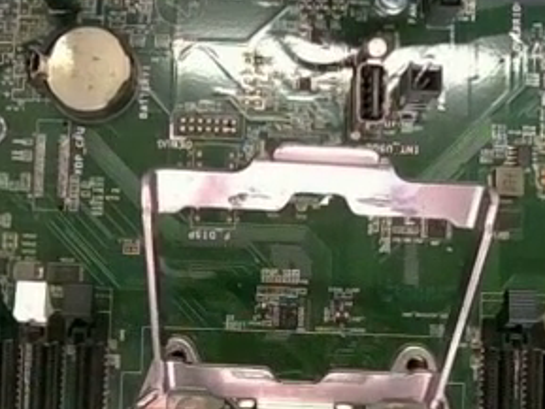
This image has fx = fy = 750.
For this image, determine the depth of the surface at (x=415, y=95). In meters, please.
0.174 m.
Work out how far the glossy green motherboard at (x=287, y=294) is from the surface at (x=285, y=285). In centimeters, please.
roughly 0.2 cm
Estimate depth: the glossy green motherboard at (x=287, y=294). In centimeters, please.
It's about 17.5 cm away.
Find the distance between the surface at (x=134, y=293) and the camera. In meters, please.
Roughly 0.174 m from the viewpoint.
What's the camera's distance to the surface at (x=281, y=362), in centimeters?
Around 17.3 cm.
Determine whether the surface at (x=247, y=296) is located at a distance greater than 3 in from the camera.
yes
